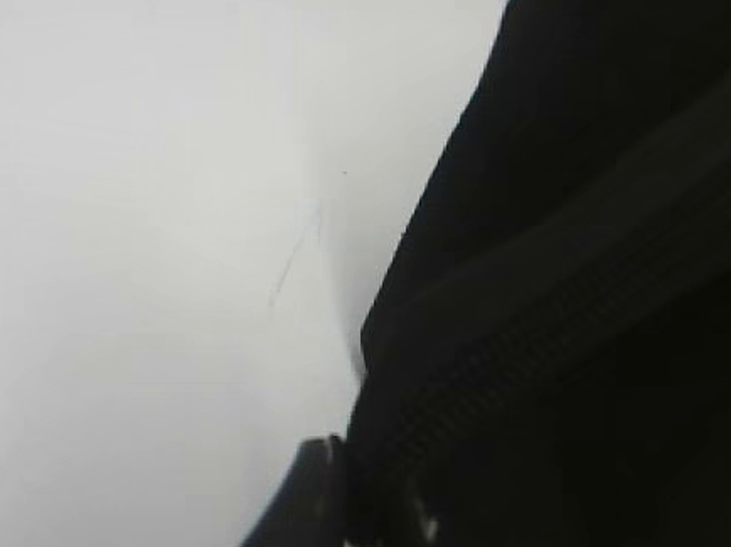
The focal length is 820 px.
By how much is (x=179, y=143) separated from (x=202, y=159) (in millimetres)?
14

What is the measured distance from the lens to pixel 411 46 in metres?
0.407

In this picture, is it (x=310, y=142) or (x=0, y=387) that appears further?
(x=310, y=142)

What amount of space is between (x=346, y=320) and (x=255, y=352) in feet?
0.121

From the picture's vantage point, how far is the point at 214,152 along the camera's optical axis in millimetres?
361

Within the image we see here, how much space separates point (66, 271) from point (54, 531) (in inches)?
4.05

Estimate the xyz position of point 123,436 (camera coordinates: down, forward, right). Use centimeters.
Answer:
(5.6, 28.0, -8.2)

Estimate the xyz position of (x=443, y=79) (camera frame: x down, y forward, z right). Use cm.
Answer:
(-9.2, 39.4, 3.7)

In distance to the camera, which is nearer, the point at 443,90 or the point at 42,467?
the point at 42,467

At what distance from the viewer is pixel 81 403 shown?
0.287 metres

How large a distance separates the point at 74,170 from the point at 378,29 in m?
0.164

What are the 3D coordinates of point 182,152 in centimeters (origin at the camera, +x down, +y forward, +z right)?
(-5.3, 35.9, -8.0)

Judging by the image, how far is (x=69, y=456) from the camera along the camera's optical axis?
0.903 feet

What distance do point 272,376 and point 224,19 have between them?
204mm

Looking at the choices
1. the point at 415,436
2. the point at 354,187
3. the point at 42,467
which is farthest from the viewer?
the point at 354,187

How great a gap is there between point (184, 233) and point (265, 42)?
0.401 feet

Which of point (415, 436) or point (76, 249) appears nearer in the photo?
point (415, 436)

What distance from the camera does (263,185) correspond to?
0.352 m

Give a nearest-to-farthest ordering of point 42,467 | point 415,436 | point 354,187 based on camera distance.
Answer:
point 415,436
point 42,467
point 354,187

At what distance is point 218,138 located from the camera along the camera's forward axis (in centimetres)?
36.5

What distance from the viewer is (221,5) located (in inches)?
16.50

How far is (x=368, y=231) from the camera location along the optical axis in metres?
0.340

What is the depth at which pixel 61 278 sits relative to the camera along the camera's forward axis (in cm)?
31.8
